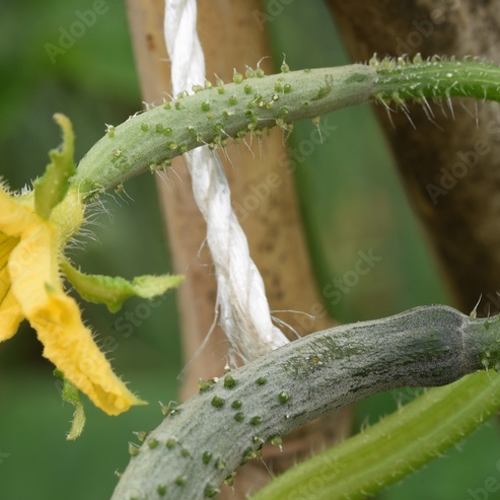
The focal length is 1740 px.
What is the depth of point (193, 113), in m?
0.191
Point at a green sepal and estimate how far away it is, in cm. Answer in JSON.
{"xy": [117, 286], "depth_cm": 18.8}
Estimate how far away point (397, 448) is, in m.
0.218
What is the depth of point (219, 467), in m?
0.176
